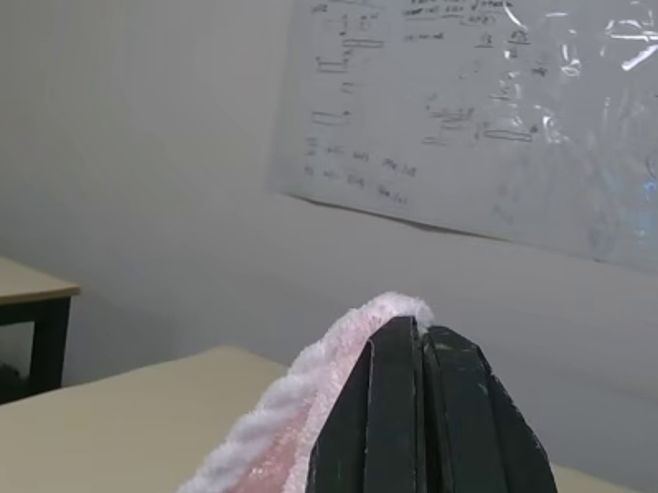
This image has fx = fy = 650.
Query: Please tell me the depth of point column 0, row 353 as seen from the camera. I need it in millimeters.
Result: ~2192 millimeters
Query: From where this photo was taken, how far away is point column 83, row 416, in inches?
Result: ~31.9 inches
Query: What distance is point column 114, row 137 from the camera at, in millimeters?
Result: ~1708 millimeters
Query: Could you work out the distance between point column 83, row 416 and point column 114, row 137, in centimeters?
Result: ~105.3 centimeters
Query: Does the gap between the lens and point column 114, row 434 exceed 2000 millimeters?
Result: No
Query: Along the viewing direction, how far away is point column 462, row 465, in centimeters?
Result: ~8.3 centimeters
